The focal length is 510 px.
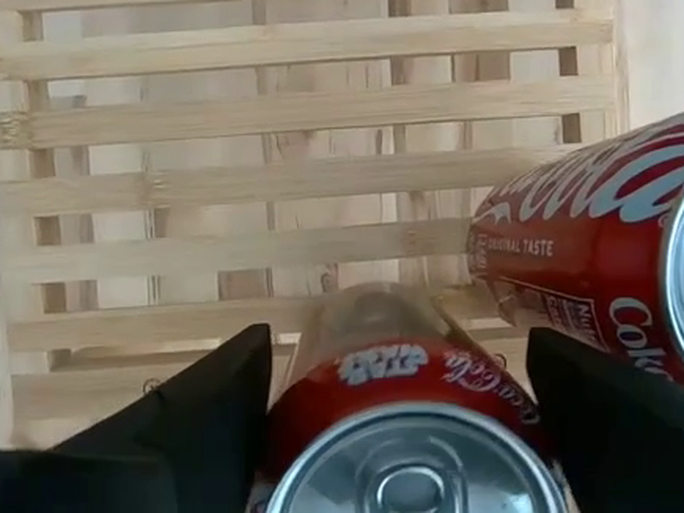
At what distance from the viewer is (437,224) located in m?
0.208

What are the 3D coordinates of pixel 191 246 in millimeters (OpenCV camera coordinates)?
(-61, -4, 209)

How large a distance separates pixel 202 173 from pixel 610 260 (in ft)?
0.527

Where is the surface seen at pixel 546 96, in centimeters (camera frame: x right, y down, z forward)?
(8.4, -6.5, 20.4)

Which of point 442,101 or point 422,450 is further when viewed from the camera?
point 442,101

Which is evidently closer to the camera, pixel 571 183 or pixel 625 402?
pixel 625 402

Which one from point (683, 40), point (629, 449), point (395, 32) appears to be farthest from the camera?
point (683, 40)

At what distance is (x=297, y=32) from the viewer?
8.03 inches

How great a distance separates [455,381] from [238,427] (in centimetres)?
3.7

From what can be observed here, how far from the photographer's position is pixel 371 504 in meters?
0.083

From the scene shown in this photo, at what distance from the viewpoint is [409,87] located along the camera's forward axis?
0.204m

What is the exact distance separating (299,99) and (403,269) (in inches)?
3.17

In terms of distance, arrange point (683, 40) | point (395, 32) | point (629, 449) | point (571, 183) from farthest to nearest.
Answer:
point (683, 40) → point (395, 32) → point (571, 183) → point (629, 449)

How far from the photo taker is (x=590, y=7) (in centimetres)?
20.1

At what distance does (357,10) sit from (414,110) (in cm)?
4.7

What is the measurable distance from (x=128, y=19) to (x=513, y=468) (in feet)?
0.695

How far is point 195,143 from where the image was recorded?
0.207m

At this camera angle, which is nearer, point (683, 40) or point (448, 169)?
point (448, 169)

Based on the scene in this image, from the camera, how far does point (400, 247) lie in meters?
0.209

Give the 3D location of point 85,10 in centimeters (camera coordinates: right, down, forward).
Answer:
(-10.2, -9.8, 20.6)

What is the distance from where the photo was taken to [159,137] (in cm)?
20.7

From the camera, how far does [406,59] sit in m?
0.205

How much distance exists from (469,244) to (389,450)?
129 millimetres
